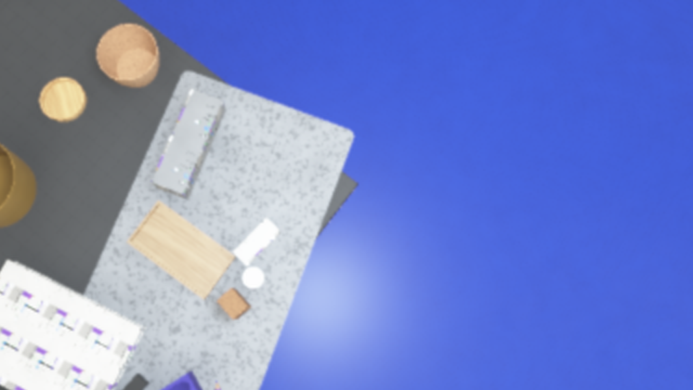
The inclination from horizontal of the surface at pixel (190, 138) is 0 deg.
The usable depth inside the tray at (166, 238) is 1 cm.
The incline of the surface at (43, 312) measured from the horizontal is 0 deg.
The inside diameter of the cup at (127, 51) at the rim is 10 cm.
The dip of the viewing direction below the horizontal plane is 80 deg.
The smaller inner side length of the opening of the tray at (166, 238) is 8 cm.
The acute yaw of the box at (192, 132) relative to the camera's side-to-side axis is 70 deg.
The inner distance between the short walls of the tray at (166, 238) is 15 cm.
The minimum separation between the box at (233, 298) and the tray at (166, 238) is 3 cm.
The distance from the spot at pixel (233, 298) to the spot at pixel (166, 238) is 19 cm.
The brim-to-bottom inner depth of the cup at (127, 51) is 8 cm.
